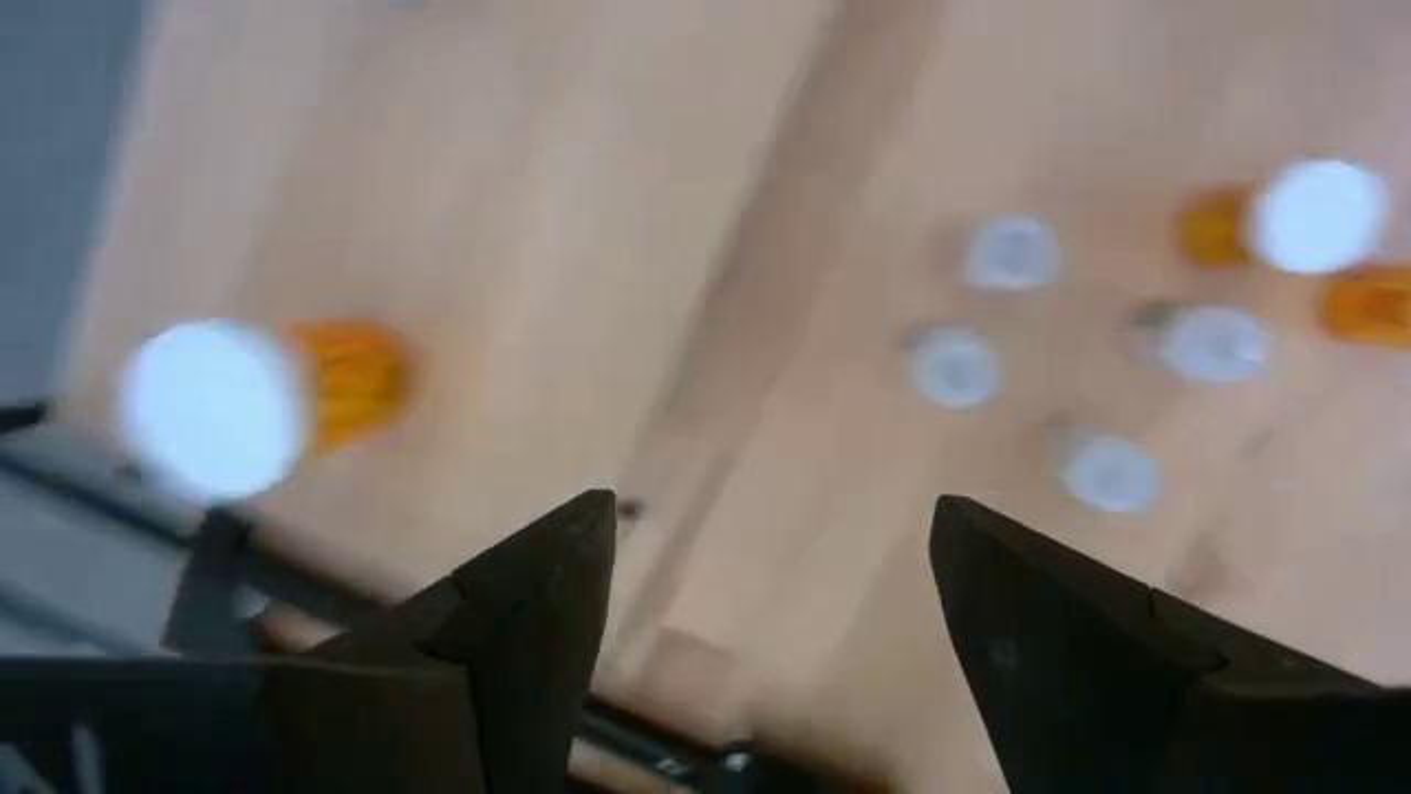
Would the white cap @ (212, 406) make it through a 4.1 in-wide passage?
=> yep
